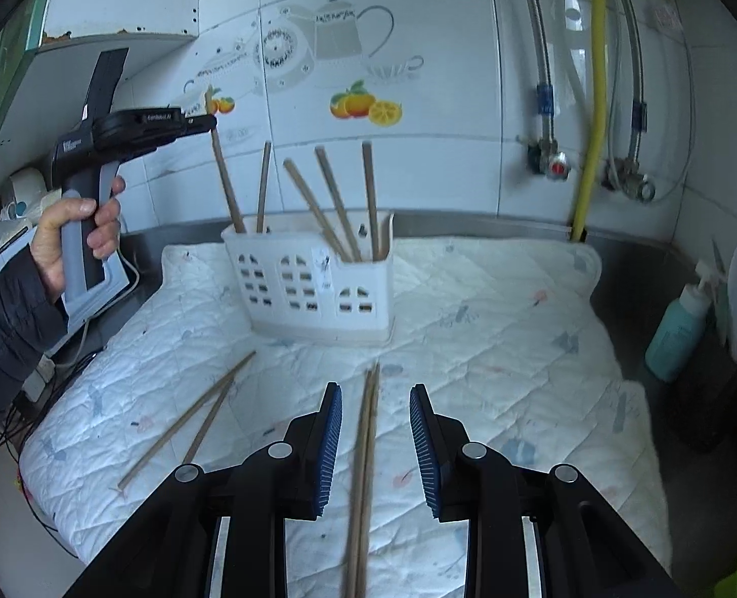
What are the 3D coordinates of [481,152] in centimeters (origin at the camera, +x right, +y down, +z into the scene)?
(15.0, -19.8, 36.6)

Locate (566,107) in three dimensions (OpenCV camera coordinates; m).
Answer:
(0.258, -0.257, 0.292)

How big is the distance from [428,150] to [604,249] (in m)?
0.29

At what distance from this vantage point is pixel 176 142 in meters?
0.45

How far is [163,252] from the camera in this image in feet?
1.80

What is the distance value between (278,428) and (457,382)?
186 mm

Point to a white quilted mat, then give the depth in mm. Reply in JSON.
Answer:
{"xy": [500, 335], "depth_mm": 359}

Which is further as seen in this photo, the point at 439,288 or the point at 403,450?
the point at 439,288

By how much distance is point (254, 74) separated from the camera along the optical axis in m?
0.36

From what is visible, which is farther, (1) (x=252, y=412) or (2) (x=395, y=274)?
(2) (x=395, y=274)

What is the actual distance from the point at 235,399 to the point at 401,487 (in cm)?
19.9

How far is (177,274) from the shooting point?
0.56 meters

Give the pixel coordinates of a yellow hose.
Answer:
(599, 97)

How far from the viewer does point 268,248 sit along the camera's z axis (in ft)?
1.05

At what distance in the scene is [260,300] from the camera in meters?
0.37

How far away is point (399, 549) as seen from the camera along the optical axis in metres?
0.17

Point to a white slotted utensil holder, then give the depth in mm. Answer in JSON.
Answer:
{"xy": [318, 285], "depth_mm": 333}

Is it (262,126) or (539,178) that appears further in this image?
(262,126)

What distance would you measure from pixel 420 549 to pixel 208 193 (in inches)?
23.56

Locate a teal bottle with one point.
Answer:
[677, 325]

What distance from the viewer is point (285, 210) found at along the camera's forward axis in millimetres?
483
